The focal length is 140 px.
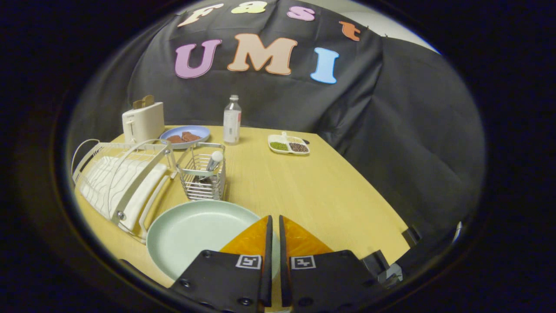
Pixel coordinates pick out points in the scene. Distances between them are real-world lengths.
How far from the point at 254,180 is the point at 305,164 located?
0.668 ft

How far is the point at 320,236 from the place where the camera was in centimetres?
23.2

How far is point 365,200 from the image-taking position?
354 mm

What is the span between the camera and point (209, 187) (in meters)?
0.238

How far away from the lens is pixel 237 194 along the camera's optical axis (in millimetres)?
302

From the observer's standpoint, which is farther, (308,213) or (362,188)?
(362,188)

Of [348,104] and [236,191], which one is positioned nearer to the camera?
[236,191]

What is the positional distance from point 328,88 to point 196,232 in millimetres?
932

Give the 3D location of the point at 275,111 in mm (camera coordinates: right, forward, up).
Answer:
(-27, 757, 328)

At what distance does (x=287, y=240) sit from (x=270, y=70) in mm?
823

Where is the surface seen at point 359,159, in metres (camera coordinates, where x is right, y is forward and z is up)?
(0.560, 0.893, 0.020)

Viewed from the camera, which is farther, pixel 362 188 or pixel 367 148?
pixel 367 148

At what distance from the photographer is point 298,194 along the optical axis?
33.7cm

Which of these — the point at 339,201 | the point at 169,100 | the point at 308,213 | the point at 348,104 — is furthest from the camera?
the point at 348,104

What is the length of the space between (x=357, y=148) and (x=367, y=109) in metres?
0.342

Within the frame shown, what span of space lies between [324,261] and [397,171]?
2.828 feet

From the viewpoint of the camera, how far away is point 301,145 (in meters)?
0.582

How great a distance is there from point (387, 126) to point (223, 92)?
3.281 feet

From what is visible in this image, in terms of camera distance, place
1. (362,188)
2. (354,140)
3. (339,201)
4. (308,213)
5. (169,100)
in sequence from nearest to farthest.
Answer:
(308,213)
(339,201)
(362,188)
(169,100)
(354,140)

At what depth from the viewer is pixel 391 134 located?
2.178 feet

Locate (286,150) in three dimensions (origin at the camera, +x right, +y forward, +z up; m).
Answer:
(0.023, 0.520, 0.050)

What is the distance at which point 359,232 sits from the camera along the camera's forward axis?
0.246 m

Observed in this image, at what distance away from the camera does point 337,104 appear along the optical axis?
0.778 m
